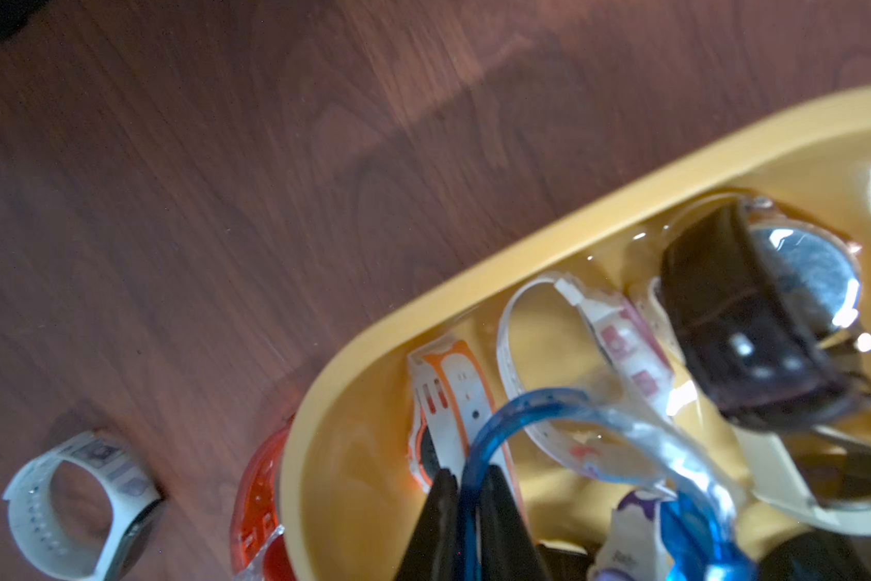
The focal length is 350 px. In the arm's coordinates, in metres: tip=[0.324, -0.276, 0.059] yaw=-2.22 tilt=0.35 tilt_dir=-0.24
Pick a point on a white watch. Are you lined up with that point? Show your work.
White watch: at (67, 560)
Spot straight below the gripper: (473, 471)
Gap right in the image ≈ -0.224 m
Gap up in the image ≈ -0.101 m
Image right, in the arm's axes = (cos(yaw), sin(yaw)) = (cos(-2.22), sin(-2.22)) = (-0.605, -0.797)
Image up, in the arm's axes = (-sin(yaw), cos(yaw)) = (0.797, -0.605)
Move = gap right × image right + gap up × image up = -0.224 × (-0.605, -0.797) + (-0.101) × (0.797, -0.605) = (0.055, 0.240) m
Goal = tip + move = (0.324, -0.276) + (0.055, 0.240) = (0.379, -0.036) m
Length of the move = √(0.055² + 0.240²) = 0.246 m
Lined up (within 0.02 m)? 0.246 ≥ 0.02, so no
